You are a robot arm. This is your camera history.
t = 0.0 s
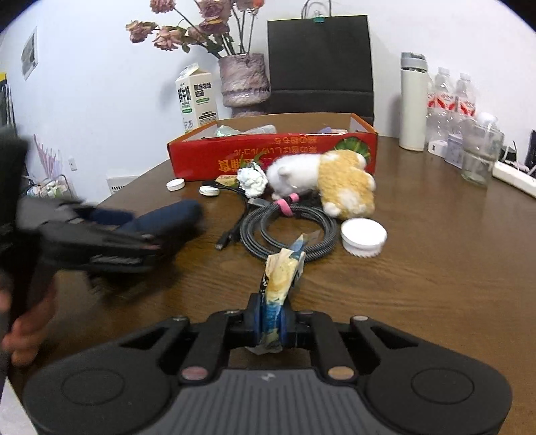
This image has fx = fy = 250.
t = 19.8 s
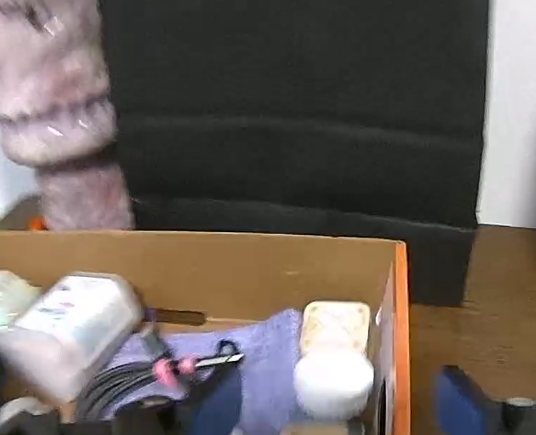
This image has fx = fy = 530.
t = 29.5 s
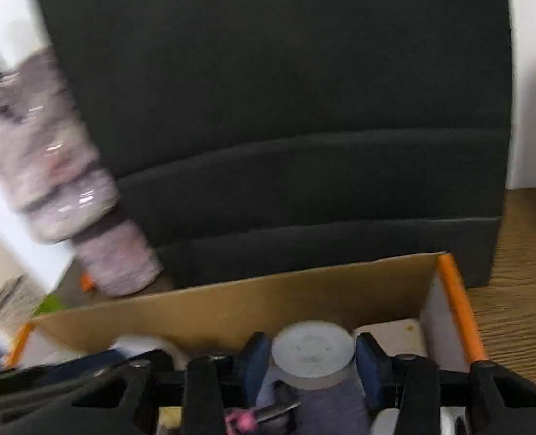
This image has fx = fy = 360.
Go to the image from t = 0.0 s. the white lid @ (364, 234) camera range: 20.6 centimetres.
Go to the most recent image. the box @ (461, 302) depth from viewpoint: 14.7 centimetres.
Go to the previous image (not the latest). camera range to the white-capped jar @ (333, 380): 25.6 centimetres.
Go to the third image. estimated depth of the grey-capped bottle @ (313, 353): 12.4 centimetres.
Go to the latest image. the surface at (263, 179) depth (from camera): 21.6 centimetres.
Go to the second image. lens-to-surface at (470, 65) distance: 25.2 centimetres.
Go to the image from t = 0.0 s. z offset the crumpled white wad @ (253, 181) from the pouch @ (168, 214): 5.7 centimetres.
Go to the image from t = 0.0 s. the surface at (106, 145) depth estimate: 95.9 centimetres.
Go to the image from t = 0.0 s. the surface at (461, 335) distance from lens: 12.7 centimetres.
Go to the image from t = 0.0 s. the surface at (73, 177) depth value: 119.5 centimetres.
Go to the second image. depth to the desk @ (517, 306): 33.6 centimetres.
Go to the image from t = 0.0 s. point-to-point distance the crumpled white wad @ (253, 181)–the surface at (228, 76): 43.3 centimetres.
